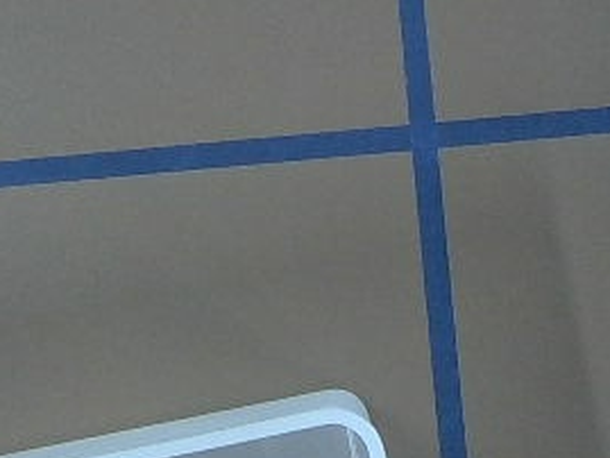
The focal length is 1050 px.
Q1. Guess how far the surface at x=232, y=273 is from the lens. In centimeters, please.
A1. It's 40.6 cm away.

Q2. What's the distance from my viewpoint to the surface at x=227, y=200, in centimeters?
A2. 40.6 cm, roughly.

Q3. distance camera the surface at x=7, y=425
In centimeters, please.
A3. It's 41.2 cm away.

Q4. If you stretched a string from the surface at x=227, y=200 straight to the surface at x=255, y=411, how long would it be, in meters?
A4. About 0.079 m, straight-line.

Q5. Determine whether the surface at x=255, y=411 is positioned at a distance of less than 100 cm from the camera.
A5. yes

